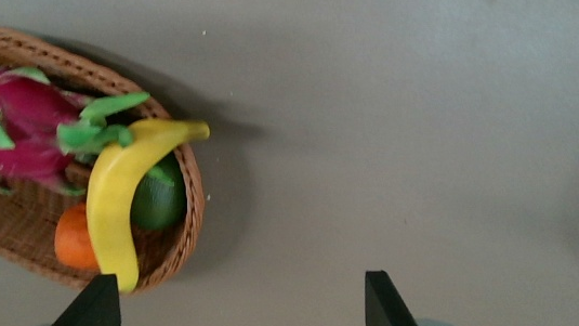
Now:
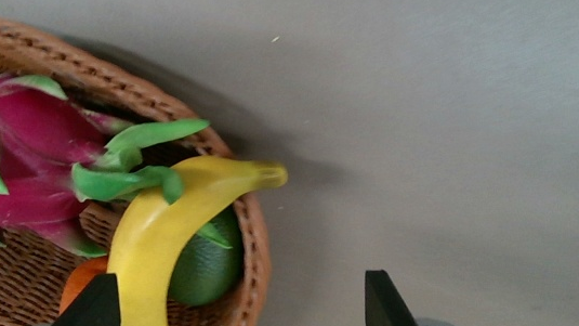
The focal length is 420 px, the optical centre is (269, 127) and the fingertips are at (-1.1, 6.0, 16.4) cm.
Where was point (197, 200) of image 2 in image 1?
[144, 148]
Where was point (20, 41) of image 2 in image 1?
[12, 43]
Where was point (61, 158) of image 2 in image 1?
[48, 125]
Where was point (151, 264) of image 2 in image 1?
[116, 195]
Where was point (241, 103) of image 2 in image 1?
[182, 82]
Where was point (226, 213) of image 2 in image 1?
[170, 160]
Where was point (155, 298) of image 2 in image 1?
[121, 220]
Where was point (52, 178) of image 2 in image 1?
[43, 140]
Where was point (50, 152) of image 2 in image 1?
[40, 121]
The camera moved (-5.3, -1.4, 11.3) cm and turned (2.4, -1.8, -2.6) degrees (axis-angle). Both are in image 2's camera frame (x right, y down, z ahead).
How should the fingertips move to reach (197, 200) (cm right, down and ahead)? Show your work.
Match in image 1: (144, 148)
Lens distortion: small
Without the rotation = (144, 148) rotated by (-2.4, 1.8, 2.6) degrees = (157, 160)
Shift in x = 157 - 197 = -40 px
Pixels from centre = 157 - 269 = -112 px
Depth = (focal length × move right - pixels from centre × move ahead) / shift = (420 × (-5.3) - (-112) × 11.3) / (-40) = (-2226 - (-1265.6)) / (-40) = -960.4 / (-40) = 24.0 cm
Right of the camera = (x - centre x) × depth / focal length = (197 - 269) × 24.0 / 420 = -4.1 cm
Down from the camera = (y - centre y) × depth / focal length = (200 - 127) × 24.0 / 420 = 4.2 cm
Offset = (right, down, depth) - fingertips = (-4.1, 4.2, 24.0) - (-1.1, 6.0, 16.4) = (-3.0, -1.8, 7.6) cm
Between the fingers? no
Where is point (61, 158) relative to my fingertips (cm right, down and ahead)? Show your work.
Match in image 1: (48, 125)
Lens distortion: small
Without the rotation = (48, 125) rotated by (-2.4, 1.8, 2.6) degrees = (64, 133)
Shift in y = 133 - 158 = -25 px
Pixels from centre = 133 - 127 = 6 px
Depth = (focal length × move down - pixels from centre × move ahead) / shift = (420 × (-1.4) - 6 × 11.3) / (-25) = (-588 - 67.8) / (-25) = -655.8 / (-25) = 26.2 cm
Right of the camera = (x - centre x) × depth / focal length = (61 - 269) × 26.2 / 420 = -13.0 cm
Down from the camera = (y - centre y) × depth / focal length = (158 - 127) × 26.2 / 420 = 1.9 cm
Offset = (right, down, depth) - fingertips = (-13.0, 1.9, 26.2) - (-1.1, 6.0, 16.4) = (-11.9, -4.1, 9.8) cm
Between the fingers? no
